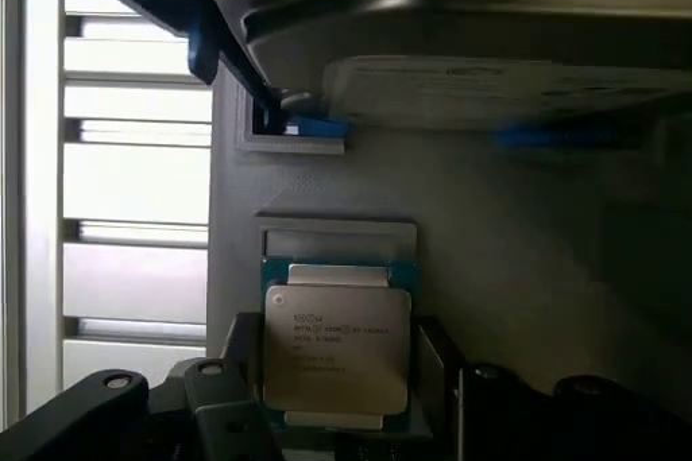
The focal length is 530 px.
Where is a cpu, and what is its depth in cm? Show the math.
Location: (336, 353)
Opposite edges: (332, 425), (338, 268)
Span in the image = √((338 − 332)² + (425 − 268)²) = 157 px
True span ≈ 4.2 cm
Distance from the camera = focal length × true span / span in the image = 530 × 4.2 / 157 = 14.2 cm
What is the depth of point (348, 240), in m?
0.187
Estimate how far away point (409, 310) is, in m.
0.144
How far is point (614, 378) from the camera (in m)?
0.195
